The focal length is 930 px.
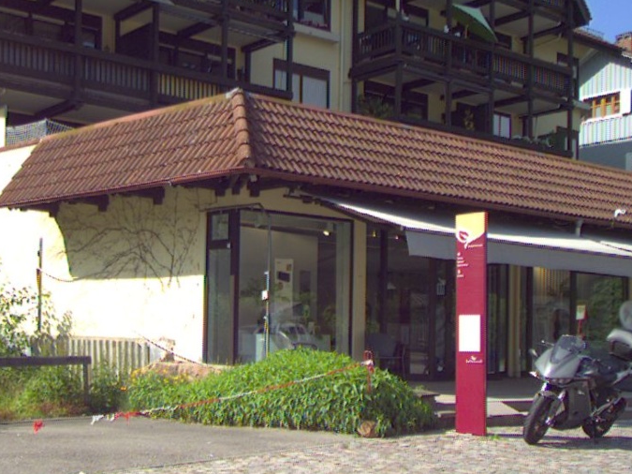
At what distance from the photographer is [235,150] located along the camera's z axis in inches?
529

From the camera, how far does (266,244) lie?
672 inches

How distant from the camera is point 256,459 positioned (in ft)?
28.5

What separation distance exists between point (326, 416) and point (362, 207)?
352 cm

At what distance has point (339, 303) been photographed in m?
16.6

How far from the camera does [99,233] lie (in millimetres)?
16758

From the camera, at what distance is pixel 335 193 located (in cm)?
1467

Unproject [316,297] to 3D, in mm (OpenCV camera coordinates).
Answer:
(-17, 1380, 22125)

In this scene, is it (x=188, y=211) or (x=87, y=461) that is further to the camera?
(x=188, y=211)

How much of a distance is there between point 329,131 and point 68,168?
464cm

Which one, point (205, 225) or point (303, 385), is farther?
point (205, 225)

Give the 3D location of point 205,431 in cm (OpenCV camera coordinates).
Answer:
(-133, 225, 1102)

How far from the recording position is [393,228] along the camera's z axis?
14155 mm

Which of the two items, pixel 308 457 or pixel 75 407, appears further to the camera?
pixel 75 407

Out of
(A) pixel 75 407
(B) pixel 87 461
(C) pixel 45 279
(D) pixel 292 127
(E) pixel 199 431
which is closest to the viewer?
(B) pixel 87 461

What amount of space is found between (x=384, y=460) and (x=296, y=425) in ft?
8.19

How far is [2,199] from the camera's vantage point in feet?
54.8

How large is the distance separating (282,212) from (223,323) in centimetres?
210

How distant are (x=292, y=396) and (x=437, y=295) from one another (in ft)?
20.3

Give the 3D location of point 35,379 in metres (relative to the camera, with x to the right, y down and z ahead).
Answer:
(-4.26, 2.07, 13.58)

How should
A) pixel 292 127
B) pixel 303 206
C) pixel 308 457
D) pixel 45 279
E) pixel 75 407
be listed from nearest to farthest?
pixel 308 457 → pixel 75 407 → pixel 292 127 → pixel 303 206 → pixel 45 279

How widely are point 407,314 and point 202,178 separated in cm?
1030

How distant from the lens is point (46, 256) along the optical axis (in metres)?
17.7
